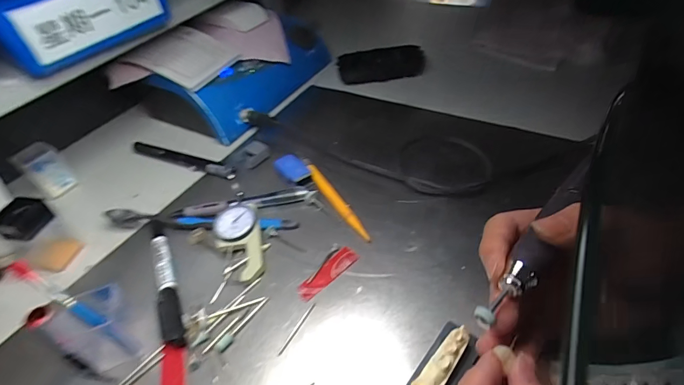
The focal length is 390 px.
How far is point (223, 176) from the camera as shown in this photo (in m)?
0.41

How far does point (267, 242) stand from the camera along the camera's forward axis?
342mm

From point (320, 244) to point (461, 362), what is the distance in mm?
145

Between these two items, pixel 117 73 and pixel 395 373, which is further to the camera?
pixel 117 73

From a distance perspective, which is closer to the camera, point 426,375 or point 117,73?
point 426,375

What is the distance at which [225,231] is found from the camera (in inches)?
13.31

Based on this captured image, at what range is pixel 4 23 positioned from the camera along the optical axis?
0.930 ft

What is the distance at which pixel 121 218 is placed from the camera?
0.37 metres

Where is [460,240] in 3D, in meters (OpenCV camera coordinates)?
(0.098, 0.039, 0.325)

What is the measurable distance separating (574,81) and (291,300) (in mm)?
464

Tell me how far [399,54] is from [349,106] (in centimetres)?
11.7

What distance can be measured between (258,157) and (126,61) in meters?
0.19

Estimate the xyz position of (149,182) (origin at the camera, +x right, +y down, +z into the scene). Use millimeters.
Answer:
(-209, -11, 427)

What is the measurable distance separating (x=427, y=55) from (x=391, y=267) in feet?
1.11

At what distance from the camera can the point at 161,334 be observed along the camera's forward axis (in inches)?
11.31

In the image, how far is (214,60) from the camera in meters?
0.45

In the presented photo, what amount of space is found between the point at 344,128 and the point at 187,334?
27.0cm

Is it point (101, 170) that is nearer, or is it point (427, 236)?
point (427, 236)

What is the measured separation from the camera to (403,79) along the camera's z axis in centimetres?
53.9

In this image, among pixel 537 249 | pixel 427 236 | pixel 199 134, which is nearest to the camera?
pixel 537 249

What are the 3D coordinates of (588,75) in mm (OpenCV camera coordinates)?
(319, -151, 509)

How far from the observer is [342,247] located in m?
0.33

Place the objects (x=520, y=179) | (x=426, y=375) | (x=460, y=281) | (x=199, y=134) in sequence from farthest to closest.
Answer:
(x=199, y=134) > (x=520, y=179) > (x=460, y=281) > (x=426, y=375)
